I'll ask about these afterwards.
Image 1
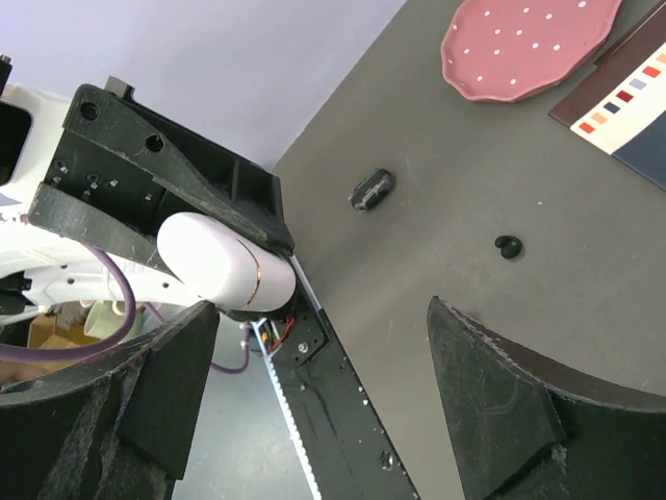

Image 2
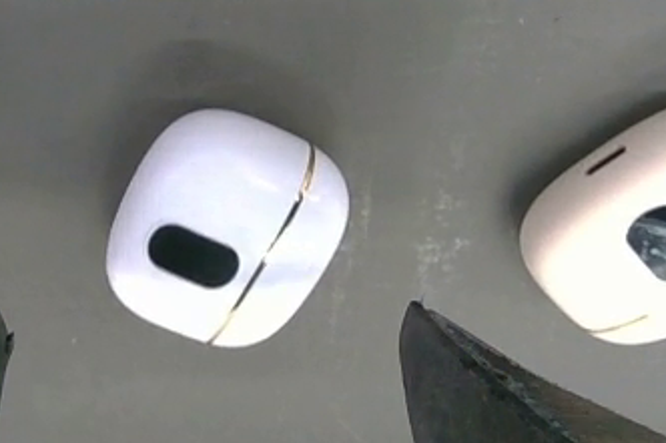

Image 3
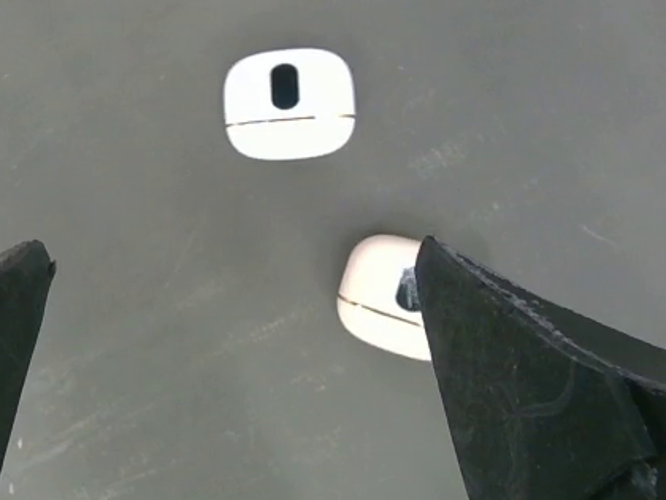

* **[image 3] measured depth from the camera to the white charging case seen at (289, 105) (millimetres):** 248
